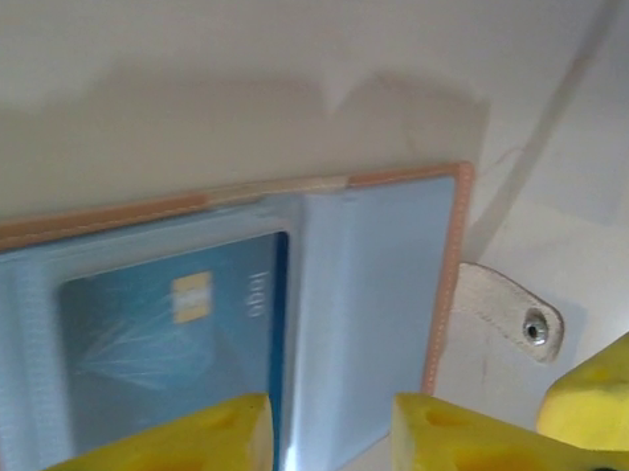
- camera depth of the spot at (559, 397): 130 mm.
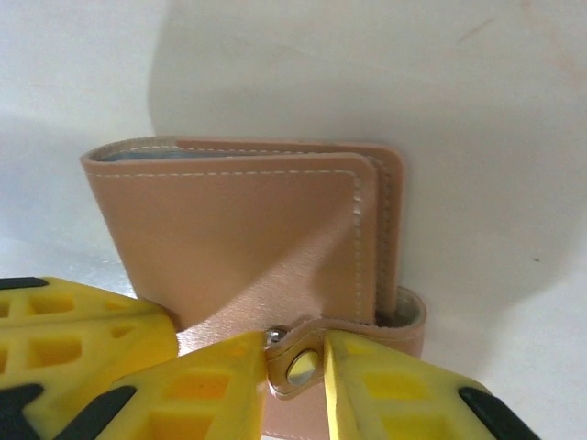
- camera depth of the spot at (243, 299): 92 mm.
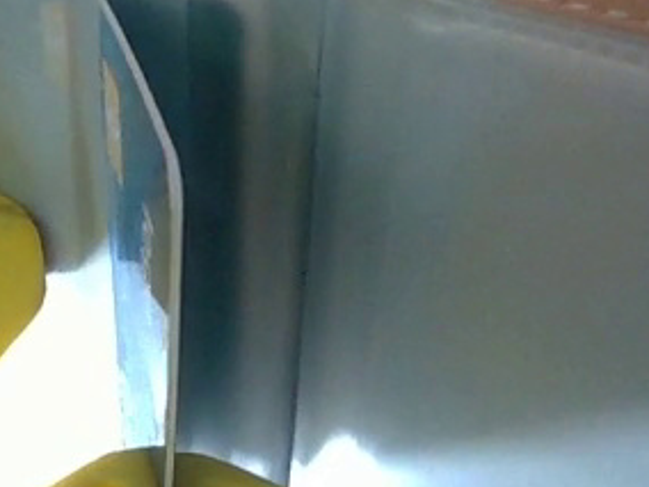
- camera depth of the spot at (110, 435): 149 mm.
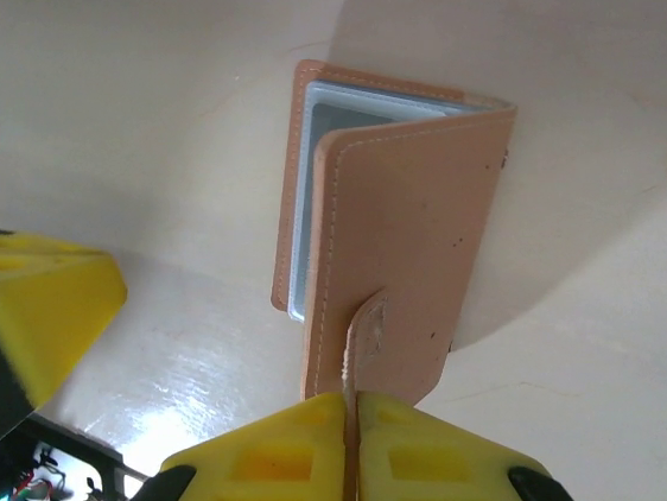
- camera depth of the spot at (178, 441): 269 mm.
